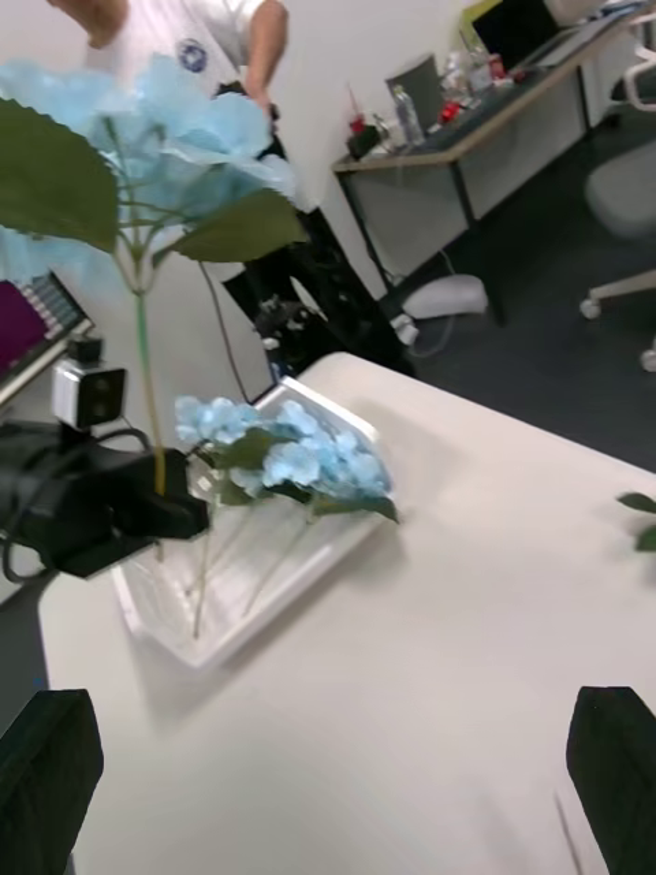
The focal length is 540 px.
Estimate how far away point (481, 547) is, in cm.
60.7
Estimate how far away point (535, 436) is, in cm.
68.7
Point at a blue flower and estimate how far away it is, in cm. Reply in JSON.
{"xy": [283, 462], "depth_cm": 65.2}
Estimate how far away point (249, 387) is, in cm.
257.5
